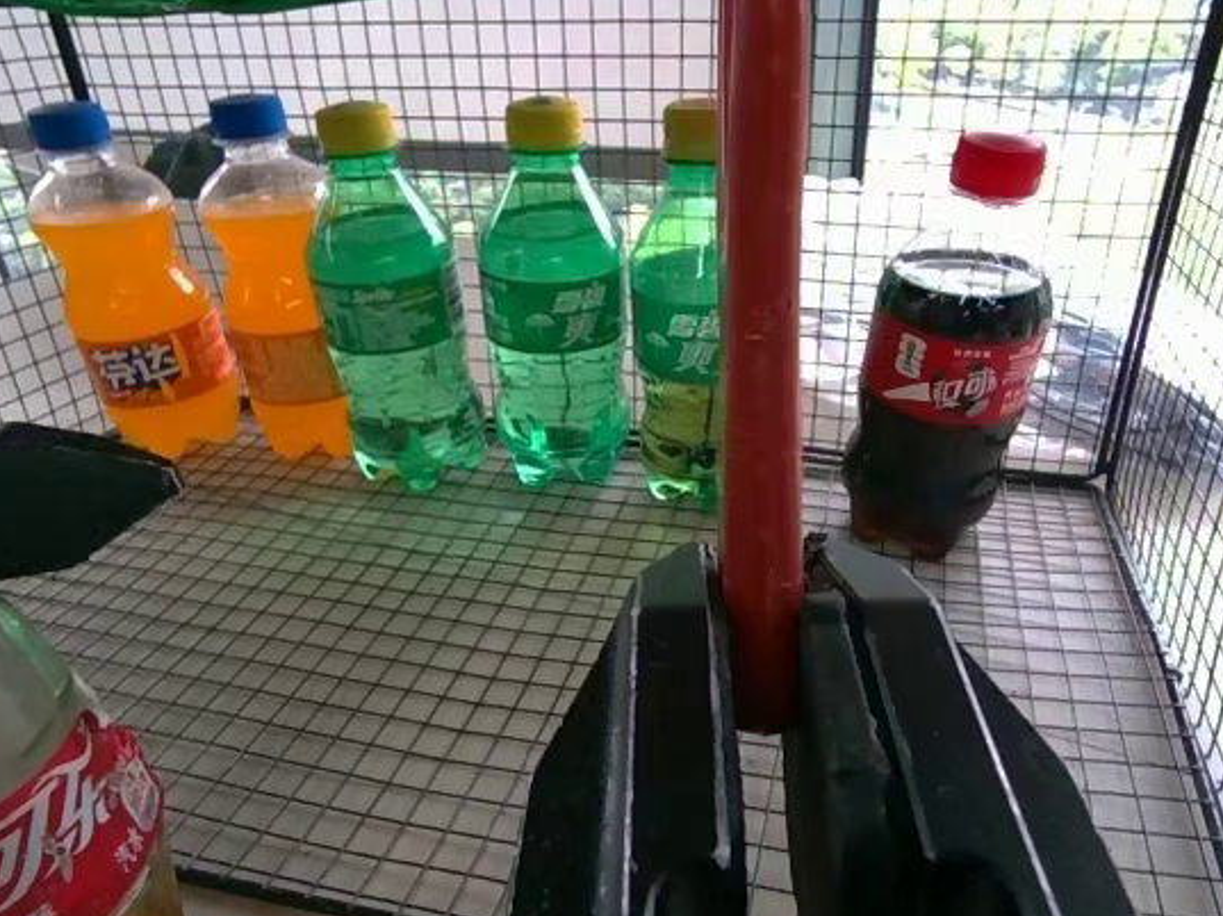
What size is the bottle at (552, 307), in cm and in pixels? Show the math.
Real size ≈ 15.4 cm
Edges: (541, 96), (562, 474)
Size in pixels = √((562 - 541)² + (474 - 96)²) = 379 px
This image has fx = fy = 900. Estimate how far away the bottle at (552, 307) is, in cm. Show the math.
Depth = focal length × real size / size in pixels = 900 × 15.4 / 379 = 36.6 cm
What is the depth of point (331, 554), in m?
0.367
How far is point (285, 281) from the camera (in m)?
0.384
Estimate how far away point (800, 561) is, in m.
0.082
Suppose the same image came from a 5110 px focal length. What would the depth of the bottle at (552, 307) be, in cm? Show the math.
Depth = focal length × real size / size in pixels = 5110 × 15.4 / 379 = 207.6 cm
